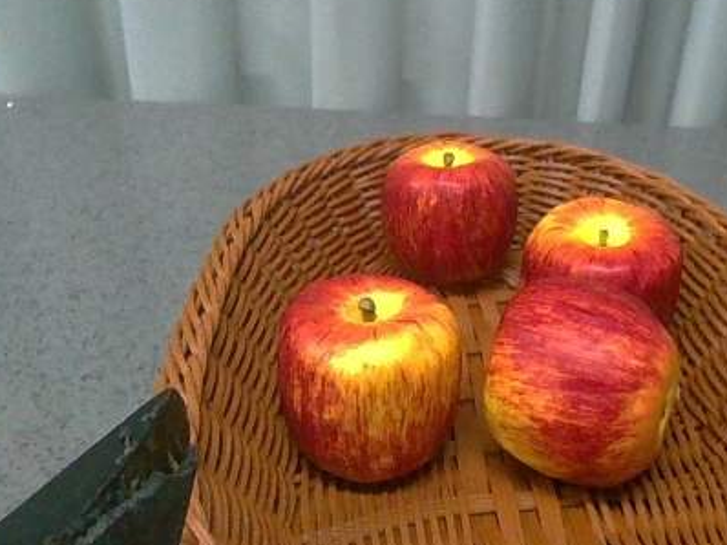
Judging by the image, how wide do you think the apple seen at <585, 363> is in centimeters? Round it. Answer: Approximately 6 cm
